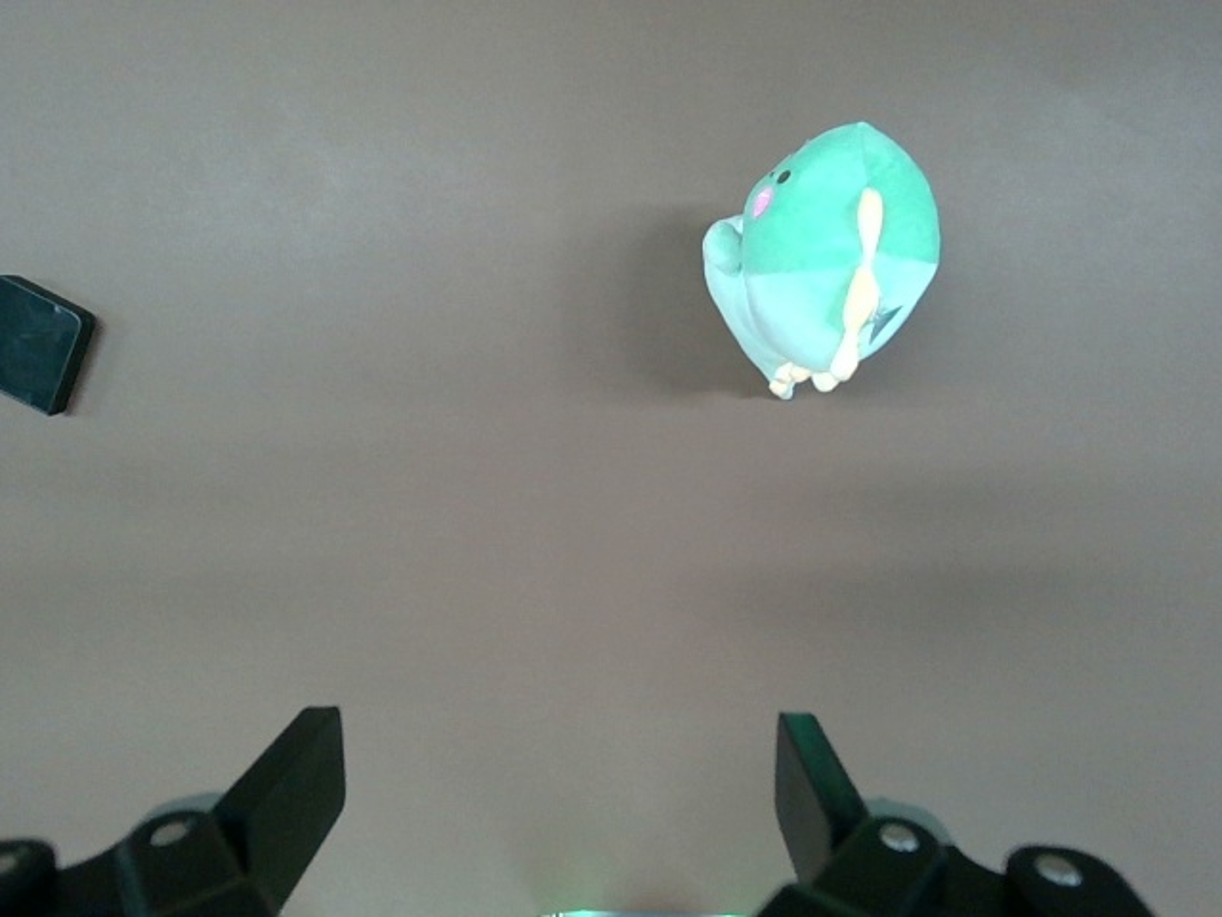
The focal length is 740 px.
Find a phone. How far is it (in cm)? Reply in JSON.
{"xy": [41, 344], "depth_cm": 54.7}
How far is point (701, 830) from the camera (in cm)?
63.7
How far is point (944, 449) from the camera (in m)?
0.568
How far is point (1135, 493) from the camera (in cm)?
57.2
